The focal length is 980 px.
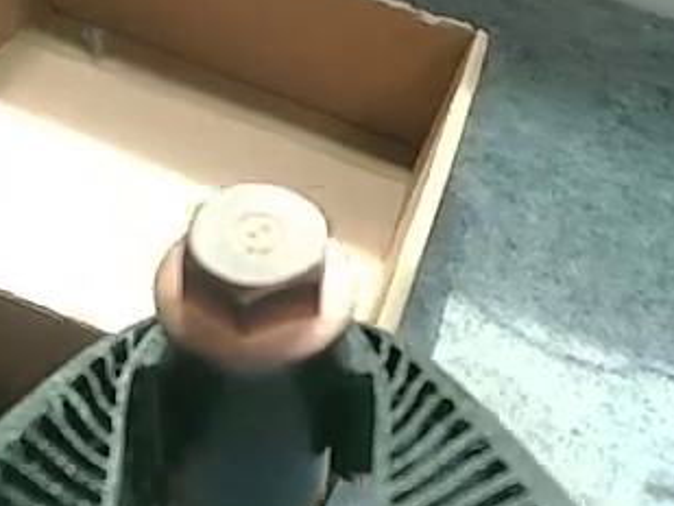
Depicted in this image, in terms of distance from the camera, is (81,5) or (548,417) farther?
(81,5)

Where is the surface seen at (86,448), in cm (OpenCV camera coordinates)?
(-2.4, 1.9, 9.8)

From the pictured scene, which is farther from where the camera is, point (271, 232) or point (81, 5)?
point (81, 5)

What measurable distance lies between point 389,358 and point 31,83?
224 mm

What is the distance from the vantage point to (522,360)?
0.278 meters

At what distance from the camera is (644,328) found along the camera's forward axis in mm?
299

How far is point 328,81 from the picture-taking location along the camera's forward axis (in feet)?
1.058

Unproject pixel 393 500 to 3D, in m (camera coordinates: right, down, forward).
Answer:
(0.005, 0.023, 0.094)

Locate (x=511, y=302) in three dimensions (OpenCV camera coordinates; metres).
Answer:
(0.051, 0.014, 0.293)

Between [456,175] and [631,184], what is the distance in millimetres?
66

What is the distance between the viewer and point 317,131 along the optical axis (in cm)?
32.3

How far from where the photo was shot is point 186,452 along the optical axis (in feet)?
0.381

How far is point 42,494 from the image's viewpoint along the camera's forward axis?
0.092m

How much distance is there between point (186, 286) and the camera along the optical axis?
108 mm

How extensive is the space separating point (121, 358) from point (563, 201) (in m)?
0.242

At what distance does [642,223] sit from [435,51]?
0.305ft

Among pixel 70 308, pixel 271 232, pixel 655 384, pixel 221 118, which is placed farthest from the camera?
pixel 221 118

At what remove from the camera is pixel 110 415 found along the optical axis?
10.3 centimetres

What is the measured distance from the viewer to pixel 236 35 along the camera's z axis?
0.321 metres

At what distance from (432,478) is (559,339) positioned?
200mm

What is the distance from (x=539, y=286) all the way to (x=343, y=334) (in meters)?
0.200

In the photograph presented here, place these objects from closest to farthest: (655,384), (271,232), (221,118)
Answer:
(271,232)
(655,384)
(221,118)
